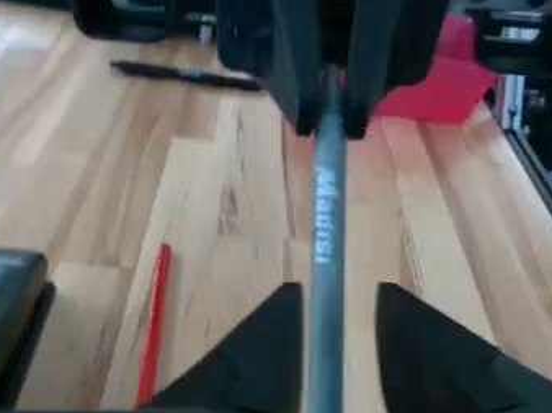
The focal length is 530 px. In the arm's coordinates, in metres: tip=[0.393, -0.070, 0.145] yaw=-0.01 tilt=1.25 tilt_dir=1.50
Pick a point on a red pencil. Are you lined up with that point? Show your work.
Red pencil: at (152, 327)
Spot straight below the gripper: below the image
Offset right in the image ≈ -0.063 m
Offset up in the image ≈ 0.113 m
Image right, in the arm's axes = (cos(yaw), sin(yaw)) = (cos(-0.01), sin(-0.01)) = (1.000, -0.010)
Image up, in the arm's axes = (-sin(yaw), cos(yaw)) = (0.010, 1.000)
Move = offset right × image right + offset up × image up = -0.063 × (1.000, -0.010) + 0.113 × (0.010, 1.000) = (-0.062, 0.114) m
Goal = tip + move = (0.393, -0.070) + (-0.062, 0.114) = (0.331, 0.044) m
Length of the move = √((-0.062)² + 0.114²) = 0.130 m
Lined up (within 0.02 m)? 0.130 ≥ 0.02, so no
